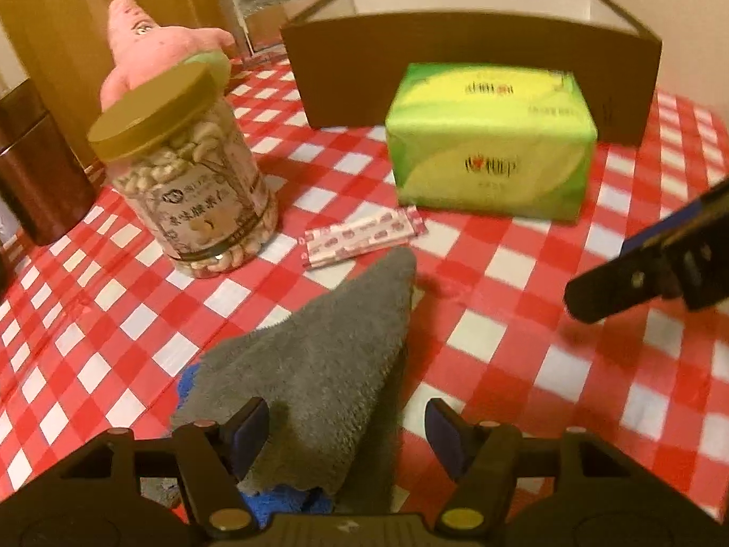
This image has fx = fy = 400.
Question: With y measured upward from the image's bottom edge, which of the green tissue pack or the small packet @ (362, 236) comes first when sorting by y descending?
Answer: the green tissue pack

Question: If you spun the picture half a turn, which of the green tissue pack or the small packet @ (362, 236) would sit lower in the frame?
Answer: the green tissue pack

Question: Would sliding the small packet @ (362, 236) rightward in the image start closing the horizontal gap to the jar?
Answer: no

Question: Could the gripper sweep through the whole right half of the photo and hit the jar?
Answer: no

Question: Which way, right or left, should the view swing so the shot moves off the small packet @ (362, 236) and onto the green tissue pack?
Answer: right

